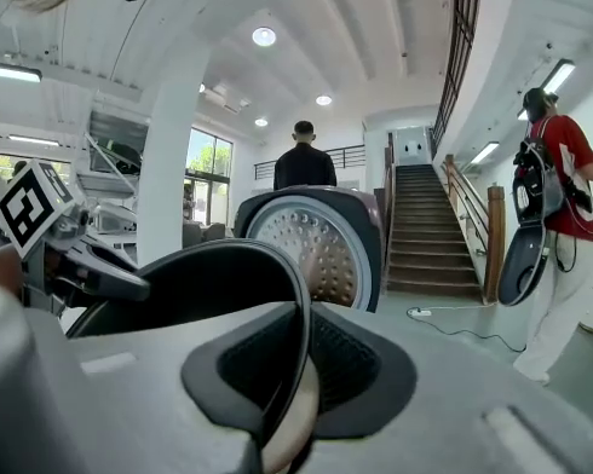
[request] Let me know the depth of pixel [180, 77].
[reply] Estimated at 86.8cm.
[request] Please tell me the depth of pixel [343, 144] as seen from the camera.
[reply] It's 541.4cm away.
[request] Is pixel [265, 237] farther from the camera than pixel [310, 265], or is it the other way around?
[reply] Pixel [265, 237] is further away.
[request] What distance is pixel [219, 229] from the camera at?
[reply] Its depth is about 313.4cm.
[request] Depth-wise, which is further back, pixel [191, 107] or pixel [393, 116]?
[reply] Pixel [393, 116].
[request] distance pixel [310, 265] and pixel [343, 144]
[reply] Around 618.6cm, point to point.
